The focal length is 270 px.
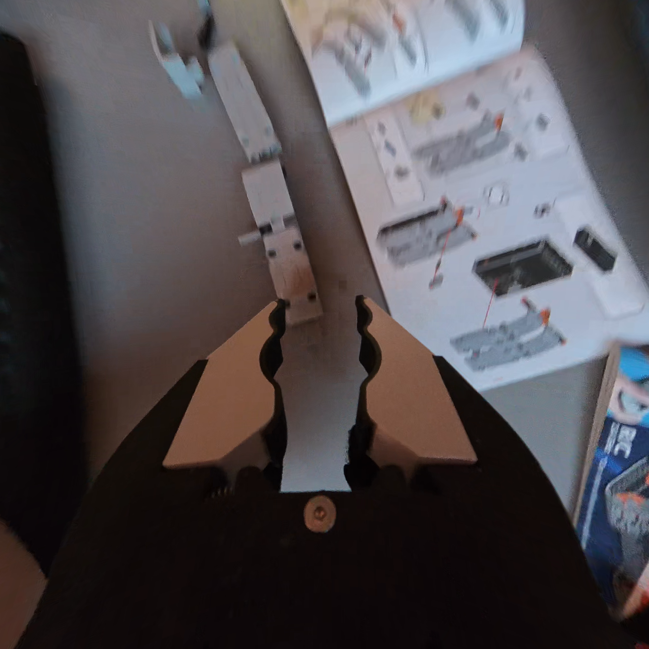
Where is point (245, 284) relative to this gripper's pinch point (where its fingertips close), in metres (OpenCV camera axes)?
(-0.050, -0.013, 0.023)

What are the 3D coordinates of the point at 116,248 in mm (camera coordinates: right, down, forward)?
(-149, -54, 194)

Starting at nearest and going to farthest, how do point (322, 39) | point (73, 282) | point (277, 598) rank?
1. point (277, 598)
2. point (322, 39)
3. point (73, 282)

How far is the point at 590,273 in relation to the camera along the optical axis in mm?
144

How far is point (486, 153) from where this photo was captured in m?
0.16

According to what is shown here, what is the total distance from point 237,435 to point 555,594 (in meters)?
0.07

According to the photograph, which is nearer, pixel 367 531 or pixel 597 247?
pixel 367 531

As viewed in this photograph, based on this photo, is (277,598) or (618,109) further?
(618,109)

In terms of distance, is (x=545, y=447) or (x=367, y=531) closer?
(x=367, y=531)

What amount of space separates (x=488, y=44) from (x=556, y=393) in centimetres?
20.5

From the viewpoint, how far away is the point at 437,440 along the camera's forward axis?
67 mm

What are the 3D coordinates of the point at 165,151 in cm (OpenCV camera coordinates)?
(-11.5, -12.5, 19.7)

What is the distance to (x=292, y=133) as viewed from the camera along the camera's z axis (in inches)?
7.19

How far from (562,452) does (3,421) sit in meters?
0.32

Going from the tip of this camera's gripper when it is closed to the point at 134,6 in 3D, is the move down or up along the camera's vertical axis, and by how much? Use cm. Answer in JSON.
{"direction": "up", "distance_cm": 24.0}

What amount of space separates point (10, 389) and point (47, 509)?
76mm

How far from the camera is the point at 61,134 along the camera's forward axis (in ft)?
0.70

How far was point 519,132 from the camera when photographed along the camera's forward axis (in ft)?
0.51

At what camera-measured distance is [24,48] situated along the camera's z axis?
0.21m

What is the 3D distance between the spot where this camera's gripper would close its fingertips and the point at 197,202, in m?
0.12

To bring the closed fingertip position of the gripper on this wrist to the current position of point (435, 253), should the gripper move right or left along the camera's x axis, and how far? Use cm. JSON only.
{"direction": "right", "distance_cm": 6.6}

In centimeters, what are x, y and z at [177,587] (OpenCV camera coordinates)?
(-2.3, 4.0, 4.2)

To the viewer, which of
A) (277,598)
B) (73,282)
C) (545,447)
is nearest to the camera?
(277,598)

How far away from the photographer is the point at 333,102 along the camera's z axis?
17.0cm

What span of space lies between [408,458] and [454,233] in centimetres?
13.6

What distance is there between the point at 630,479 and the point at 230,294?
0.23 metres

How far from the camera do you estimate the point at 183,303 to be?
182 millimetres
